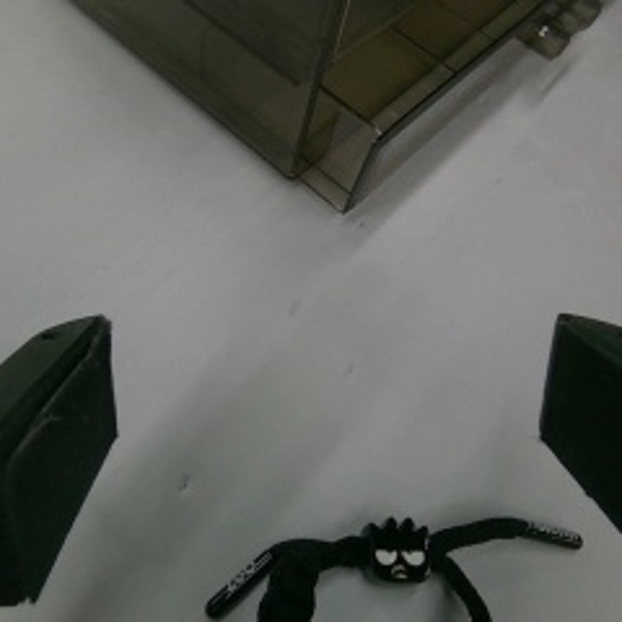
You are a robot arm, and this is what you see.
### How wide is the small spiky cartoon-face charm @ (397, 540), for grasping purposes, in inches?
0.5 in

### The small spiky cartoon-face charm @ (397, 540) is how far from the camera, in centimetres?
12.4 cm or so.

